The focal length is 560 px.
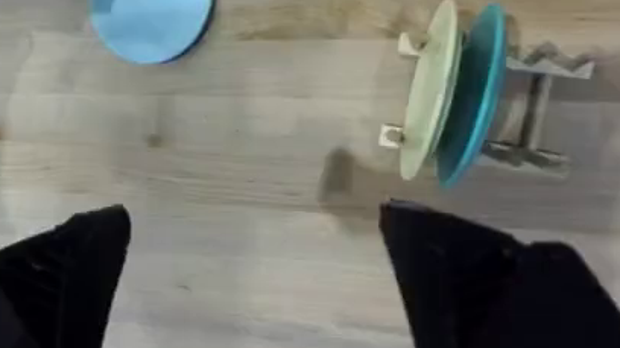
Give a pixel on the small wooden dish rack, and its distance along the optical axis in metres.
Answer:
(531, 107), 0.406 metres

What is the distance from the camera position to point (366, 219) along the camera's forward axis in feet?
1.437

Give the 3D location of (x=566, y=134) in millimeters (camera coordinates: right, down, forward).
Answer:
(175, -27, 405)

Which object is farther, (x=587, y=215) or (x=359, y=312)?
(x=359, y=312)

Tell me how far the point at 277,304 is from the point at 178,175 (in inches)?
5.41

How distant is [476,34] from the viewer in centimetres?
34.4

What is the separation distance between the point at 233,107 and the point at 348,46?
0.105m

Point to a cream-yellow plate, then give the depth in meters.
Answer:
[432,88], 0.334 meters

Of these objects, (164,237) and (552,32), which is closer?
(552,32)

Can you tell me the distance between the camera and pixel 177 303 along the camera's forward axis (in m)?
0.478

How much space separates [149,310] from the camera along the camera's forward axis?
48.4 centimetres

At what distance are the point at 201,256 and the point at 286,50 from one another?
186 millimetres

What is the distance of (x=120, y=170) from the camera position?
481 millimetres

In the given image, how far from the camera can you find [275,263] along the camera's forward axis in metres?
0.456

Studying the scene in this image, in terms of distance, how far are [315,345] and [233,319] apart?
0.072 metres

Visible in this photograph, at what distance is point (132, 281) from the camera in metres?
0.486

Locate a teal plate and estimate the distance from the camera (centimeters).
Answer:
(480, 90), 30.7 centimeters

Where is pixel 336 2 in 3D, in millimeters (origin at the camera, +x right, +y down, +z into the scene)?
(20, -132, 432)

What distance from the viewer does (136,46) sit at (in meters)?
0.463
